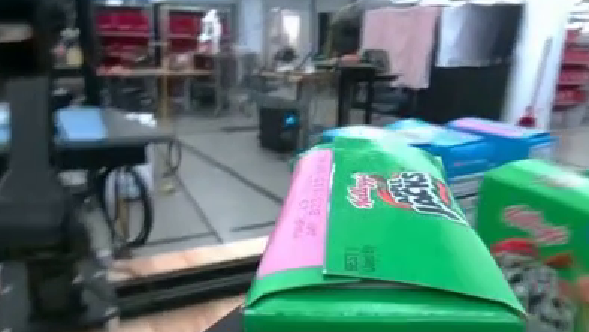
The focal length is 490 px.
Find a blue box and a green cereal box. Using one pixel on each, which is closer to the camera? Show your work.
Blue box: at (517, 142), depth ≈ 35.0 cm
Green cereal box: at (386, 323), depth ≈ 7.2 cm
Depths: 7.2 < 35.0
Closer: green cereal box
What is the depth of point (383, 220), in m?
0.093
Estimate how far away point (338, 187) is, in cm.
10.8
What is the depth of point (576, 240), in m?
0.195
